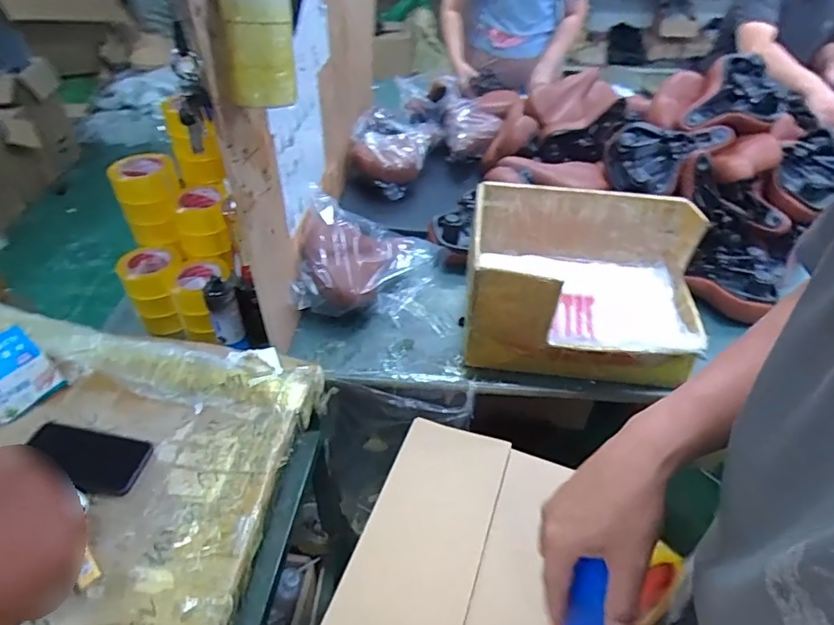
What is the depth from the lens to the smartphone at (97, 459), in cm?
72.0
